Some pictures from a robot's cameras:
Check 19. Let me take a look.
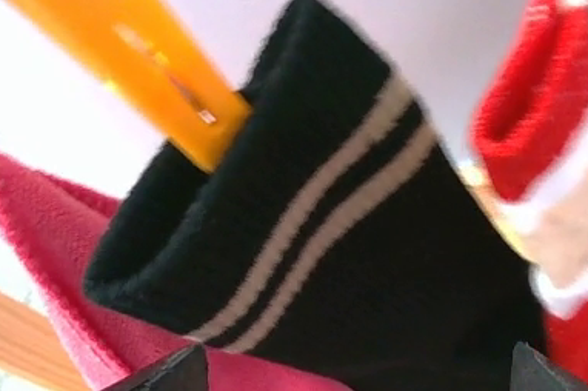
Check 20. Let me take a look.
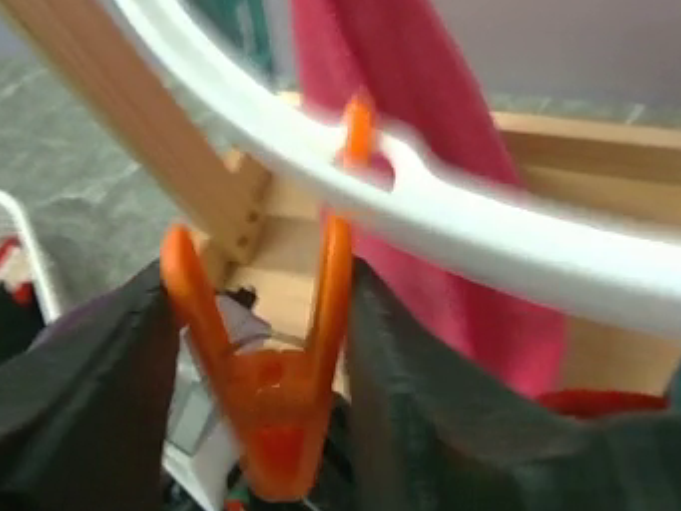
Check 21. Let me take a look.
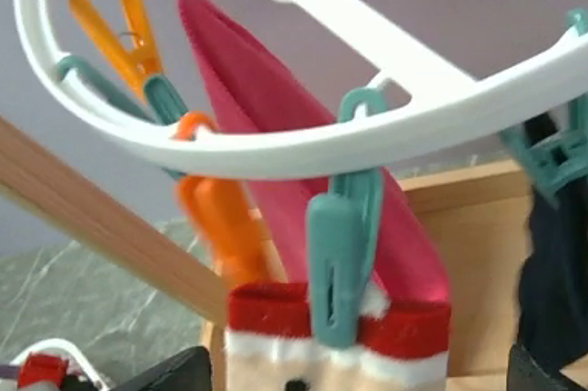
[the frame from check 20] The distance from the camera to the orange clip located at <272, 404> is 0.138 m.
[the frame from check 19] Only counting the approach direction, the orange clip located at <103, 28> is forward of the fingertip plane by 0.015 m.
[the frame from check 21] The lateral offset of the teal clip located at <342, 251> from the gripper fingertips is 0.004 m to the left.
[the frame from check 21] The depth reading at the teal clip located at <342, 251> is 0.159 m.
